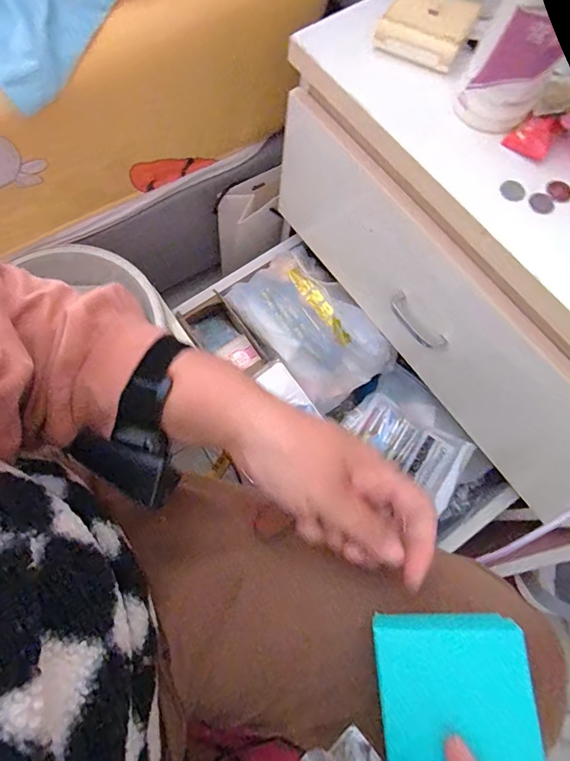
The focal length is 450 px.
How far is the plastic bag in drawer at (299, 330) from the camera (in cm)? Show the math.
Opposite edges: (259, 269), (360, 387)
Real span ≈ 20.4 cm
Span in the image = sqrt((360 - 259)^2 + (387 - 269)^2) = 155 px
Distance from the camera = focal length * real span / span in the image = 450 * 20.4 / 155 = 59.2 cm
